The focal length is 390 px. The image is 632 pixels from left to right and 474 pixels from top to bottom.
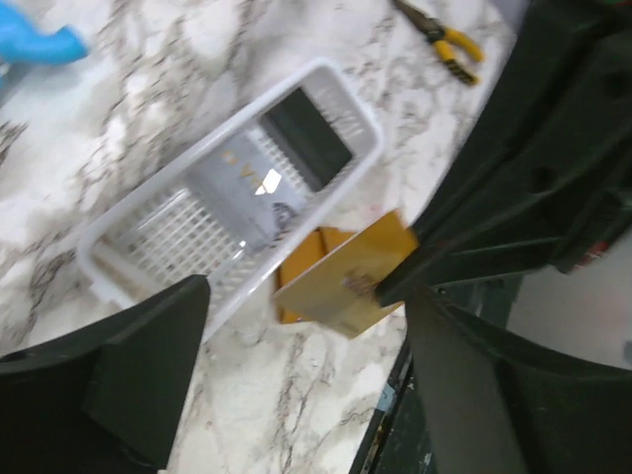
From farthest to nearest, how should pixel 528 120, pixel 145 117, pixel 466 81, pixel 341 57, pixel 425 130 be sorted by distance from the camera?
pixel 466 81, pixel 425 130, pixel 341 57, pixel 145 117, pixel 528 120

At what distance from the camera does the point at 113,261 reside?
11.03 inches

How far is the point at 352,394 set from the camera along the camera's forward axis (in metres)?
0.376

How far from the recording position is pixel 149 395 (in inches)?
3.94

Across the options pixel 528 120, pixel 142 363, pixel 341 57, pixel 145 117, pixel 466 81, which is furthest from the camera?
pixel 466 81

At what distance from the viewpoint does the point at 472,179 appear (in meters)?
0.144

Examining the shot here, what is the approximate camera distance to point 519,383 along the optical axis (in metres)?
0.063

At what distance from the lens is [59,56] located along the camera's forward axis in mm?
253

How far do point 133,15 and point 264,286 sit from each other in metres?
0.244

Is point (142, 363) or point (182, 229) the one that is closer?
point (142, 363)

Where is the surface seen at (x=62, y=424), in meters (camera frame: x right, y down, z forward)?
(-0.044, 0.033, 0.067)

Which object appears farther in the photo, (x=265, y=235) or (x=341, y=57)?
(x=341, y=57)

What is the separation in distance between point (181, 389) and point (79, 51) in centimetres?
24.6

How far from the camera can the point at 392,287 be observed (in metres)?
0.162

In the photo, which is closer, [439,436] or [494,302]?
[439,436]

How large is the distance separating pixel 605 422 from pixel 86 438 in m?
0.086

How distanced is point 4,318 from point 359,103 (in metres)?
0.324

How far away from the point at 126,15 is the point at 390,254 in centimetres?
30.0

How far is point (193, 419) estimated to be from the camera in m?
0.298

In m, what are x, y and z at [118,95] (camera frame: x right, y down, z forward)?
(-0.151, -0.108, 0.298)

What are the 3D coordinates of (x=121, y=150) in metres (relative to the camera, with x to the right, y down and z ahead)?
(-0.147, -0.065, 0.294)

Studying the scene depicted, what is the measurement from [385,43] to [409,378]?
1.252 ft

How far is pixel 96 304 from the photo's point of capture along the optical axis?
0.274m
